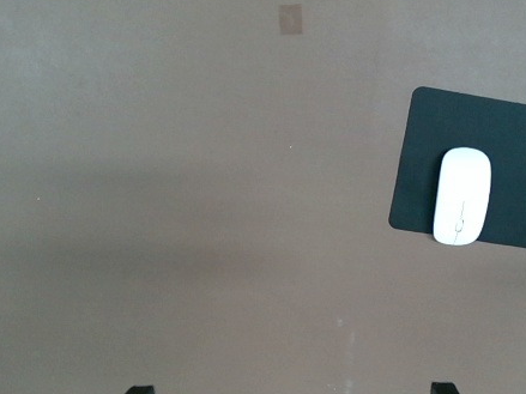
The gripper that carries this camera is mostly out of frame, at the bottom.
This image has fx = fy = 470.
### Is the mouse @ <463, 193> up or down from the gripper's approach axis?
Up.

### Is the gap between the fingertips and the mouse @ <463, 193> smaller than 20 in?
Yes.

